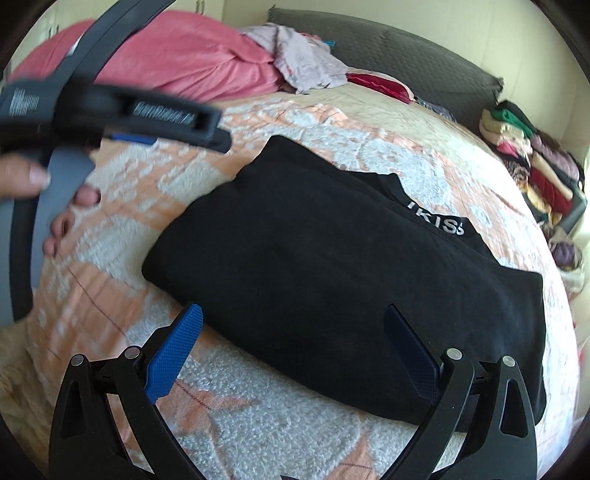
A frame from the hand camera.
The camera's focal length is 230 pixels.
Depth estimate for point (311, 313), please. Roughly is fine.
approximately 0.14 metres
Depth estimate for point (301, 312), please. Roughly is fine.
approximately 0.14 metres
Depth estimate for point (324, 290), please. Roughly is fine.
approximately 0.15 metres
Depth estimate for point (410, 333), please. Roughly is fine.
approximately 0.08 metres
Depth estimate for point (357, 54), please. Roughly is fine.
approximately 1.33 metres
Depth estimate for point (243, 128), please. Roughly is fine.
approximately 0.37 metres
